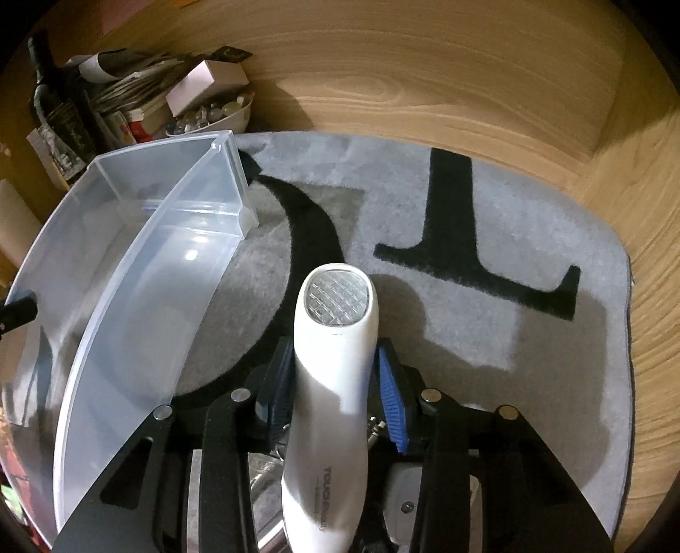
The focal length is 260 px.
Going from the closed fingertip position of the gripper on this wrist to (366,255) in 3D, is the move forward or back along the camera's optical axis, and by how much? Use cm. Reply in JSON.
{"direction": "forward", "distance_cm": 3.7}

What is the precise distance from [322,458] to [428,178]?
213mm

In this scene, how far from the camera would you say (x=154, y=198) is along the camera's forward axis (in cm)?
18.0

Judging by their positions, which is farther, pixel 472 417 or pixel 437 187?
pixel 437 187

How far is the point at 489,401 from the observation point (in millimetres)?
115

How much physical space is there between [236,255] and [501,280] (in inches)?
7.20

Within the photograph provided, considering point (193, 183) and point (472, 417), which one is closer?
point (472, 417)

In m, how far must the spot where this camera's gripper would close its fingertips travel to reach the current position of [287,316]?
0.037

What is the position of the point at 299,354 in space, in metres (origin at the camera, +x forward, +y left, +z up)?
(0.105, 0.014, -0.030)

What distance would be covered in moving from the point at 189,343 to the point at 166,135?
261 mm

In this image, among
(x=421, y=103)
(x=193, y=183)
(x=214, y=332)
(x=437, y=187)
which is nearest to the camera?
(x=193, y=183)

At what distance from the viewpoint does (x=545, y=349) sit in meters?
0.126

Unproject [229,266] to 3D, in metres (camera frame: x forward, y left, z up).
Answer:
(0.167, 0.069, 0.011)

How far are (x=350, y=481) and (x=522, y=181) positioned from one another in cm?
26.9

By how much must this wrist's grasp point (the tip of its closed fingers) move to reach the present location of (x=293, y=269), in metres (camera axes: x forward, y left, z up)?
(0.034, 0.026, 0.045)

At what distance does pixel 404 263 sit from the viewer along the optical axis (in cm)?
16.2

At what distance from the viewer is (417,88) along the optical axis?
0.701ft

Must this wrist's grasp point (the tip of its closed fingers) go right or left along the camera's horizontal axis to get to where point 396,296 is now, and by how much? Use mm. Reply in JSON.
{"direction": "right", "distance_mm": 36}

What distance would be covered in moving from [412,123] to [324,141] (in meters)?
0.107

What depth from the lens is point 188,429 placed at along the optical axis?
2.48 inches

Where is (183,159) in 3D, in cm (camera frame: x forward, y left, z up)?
(13.7, 9.7, 8.0)

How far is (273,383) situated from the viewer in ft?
0.277

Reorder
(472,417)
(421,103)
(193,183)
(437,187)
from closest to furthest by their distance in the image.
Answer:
(472,417) → (193,183) → (437,187) → (421,103)

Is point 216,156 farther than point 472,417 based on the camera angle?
Yes

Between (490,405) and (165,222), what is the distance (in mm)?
188

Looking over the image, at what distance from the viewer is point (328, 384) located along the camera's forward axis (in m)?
0.097

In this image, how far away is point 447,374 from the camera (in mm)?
126
